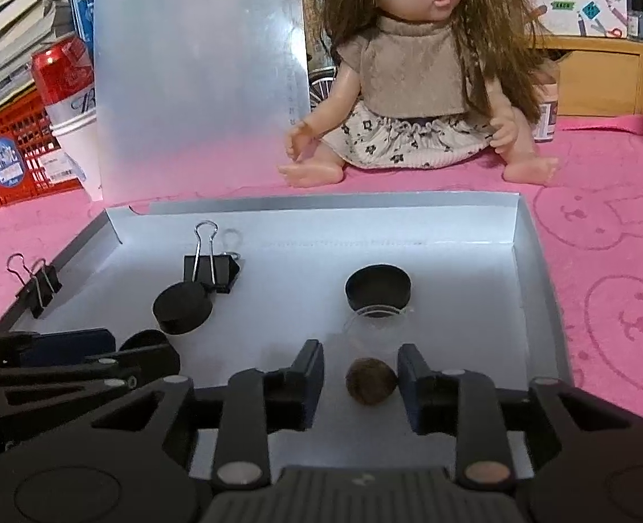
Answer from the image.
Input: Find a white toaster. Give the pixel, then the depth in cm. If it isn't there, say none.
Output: none
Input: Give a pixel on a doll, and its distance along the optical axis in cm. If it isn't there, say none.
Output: [410, 73], 30.4 cm
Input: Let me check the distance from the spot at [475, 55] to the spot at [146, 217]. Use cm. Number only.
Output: 27.5
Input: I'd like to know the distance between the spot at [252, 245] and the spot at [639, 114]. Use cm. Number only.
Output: 39.2
